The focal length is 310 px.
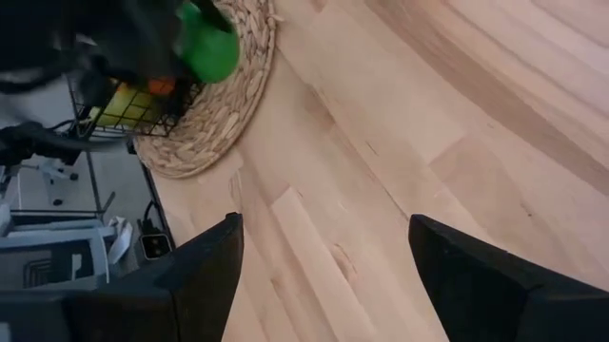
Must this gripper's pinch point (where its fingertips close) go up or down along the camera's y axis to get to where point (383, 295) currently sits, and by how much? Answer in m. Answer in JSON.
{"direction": "down", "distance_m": 0.102}

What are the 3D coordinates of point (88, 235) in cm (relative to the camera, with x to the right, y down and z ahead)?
(-93.4, 26.9, 133.7)

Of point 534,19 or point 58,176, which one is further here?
point 58,176

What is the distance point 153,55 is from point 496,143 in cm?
28.5

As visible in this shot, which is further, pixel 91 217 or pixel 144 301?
pixel 91 217

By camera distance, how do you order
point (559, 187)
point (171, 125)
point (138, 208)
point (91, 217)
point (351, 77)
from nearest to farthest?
point (559, 187)
point (351, 77)
point (171, 125)
point (138, 208)
point (91, 217)

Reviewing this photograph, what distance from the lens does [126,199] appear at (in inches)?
91.21

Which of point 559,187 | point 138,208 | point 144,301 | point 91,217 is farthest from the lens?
point 91,217

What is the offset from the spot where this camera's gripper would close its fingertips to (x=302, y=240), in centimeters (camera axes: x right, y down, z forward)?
(-1.0, 6.1, 25.7)

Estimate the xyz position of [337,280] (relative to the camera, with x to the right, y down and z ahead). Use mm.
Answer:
(39, 116, 334)

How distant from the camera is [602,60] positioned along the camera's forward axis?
235mm

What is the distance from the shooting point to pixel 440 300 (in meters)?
0.09

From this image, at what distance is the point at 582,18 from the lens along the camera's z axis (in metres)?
0.24

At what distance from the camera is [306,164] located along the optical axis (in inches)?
14.86

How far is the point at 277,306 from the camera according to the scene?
0.38 metres

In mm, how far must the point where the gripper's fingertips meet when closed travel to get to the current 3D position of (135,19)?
186

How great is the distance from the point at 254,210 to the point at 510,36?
335mm

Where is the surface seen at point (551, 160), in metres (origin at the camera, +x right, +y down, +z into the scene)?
(0.200, -0.011, 0.244)

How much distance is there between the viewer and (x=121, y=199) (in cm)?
236.2

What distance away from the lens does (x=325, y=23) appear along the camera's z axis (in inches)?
15.32

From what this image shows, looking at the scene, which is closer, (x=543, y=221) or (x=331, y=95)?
(x=543, y=221)

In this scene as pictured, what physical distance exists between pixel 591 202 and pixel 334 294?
0.24 meters

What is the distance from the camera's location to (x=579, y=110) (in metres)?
0.24

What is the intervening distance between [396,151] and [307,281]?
17.7 centimetres

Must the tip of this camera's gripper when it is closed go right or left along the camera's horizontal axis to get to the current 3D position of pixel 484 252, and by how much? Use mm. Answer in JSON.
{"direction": "right", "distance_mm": 34}

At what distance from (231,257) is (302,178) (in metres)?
0.29

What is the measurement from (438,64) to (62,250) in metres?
1.54
